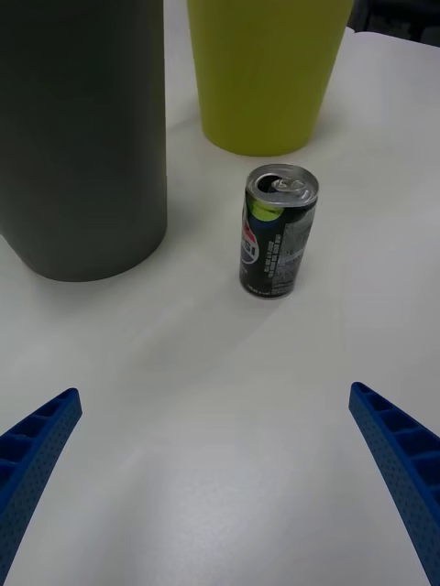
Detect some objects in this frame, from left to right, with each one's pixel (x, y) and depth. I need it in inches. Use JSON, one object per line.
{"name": "dark gray bin", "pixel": [82, 156], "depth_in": 9.2}
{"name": "yellow-green bin", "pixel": [264, 67], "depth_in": 14.8}
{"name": "black soda can", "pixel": [280, 200], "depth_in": 9.7}

